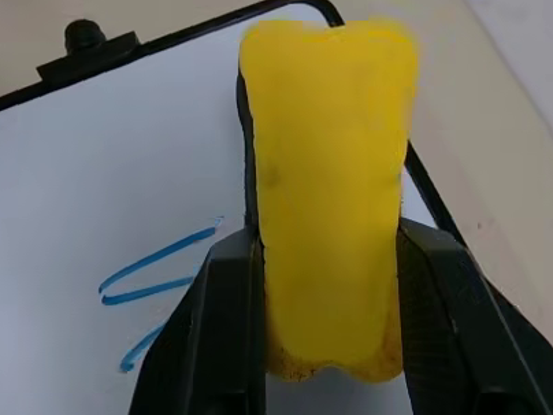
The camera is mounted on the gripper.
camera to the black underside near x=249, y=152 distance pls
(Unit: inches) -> approximately 4.2 in
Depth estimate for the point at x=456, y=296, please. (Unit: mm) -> approximately 72 mm
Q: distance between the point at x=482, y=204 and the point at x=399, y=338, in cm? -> approximately 9.0 cm
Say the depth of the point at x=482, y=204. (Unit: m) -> approximately 0.168 m
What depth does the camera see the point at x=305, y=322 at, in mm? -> approximately 92 mm
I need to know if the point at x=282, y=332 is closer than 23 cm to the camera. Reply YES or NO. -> YES
